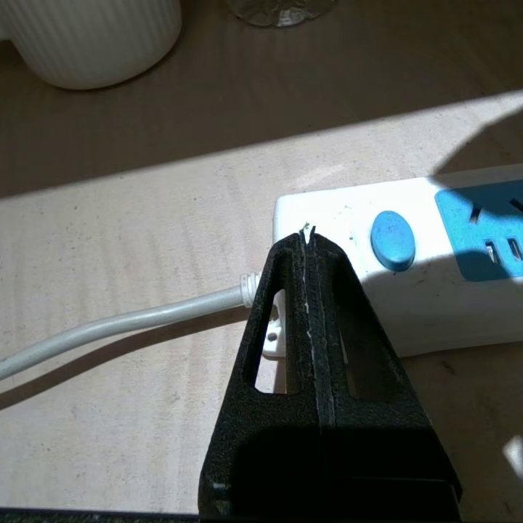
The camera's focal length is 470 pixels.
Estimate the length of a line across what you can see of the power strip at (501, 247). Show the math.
Physical span ≈ 5.2 cm
Edges: (492, 167), (512, 341)
Apparent span = √((512 - 492)² + (341 - 167)²) = 175 px
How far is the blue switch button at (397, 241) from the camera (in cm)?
12.5
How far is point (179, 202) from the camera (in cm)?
20.0
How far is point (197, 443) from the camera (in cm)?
14.7
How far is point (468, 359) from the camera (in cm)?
14.6
